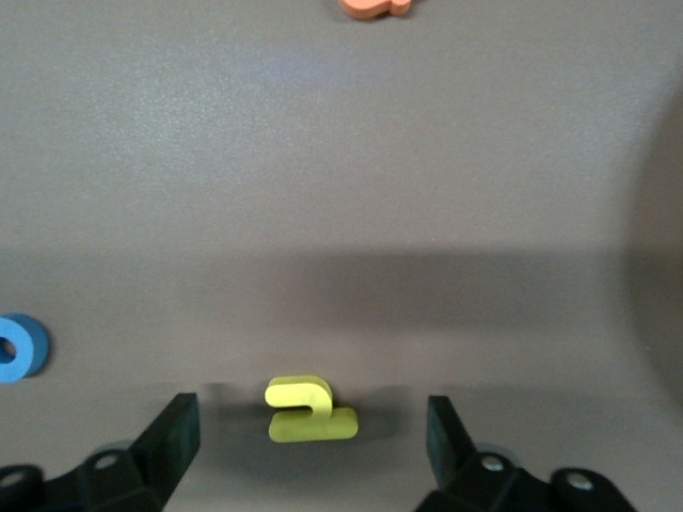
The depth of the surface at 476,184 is fifteen centimetres.
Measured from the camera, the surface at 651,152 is fifteen centimetres away.
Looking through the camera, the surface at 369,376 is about sixteen centimetres away.
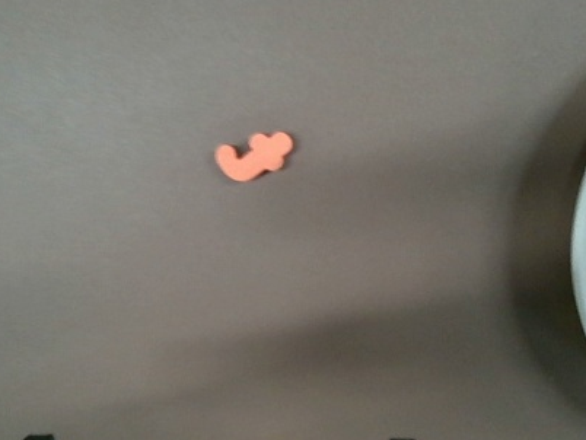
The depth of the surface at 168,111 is twenty-four centimetres.
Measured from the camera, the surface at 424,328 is twenty-five centimetres away.
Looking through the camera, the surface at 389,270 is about twenty-five centimetres away.
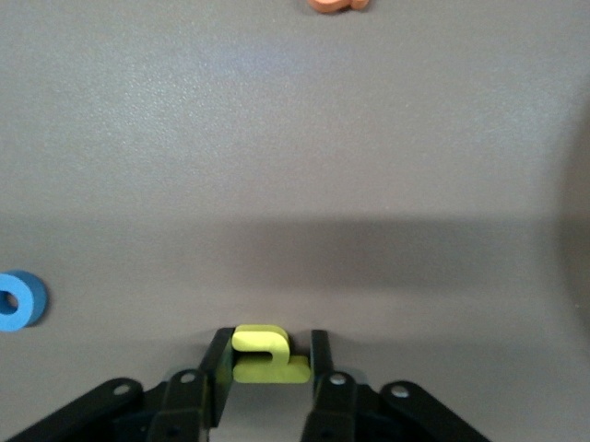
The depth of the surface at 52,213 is fifteen centimetres.
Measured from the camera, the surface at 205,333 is sixteen centimetres away.
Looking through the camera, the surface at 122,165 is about fifteen centimetres away.
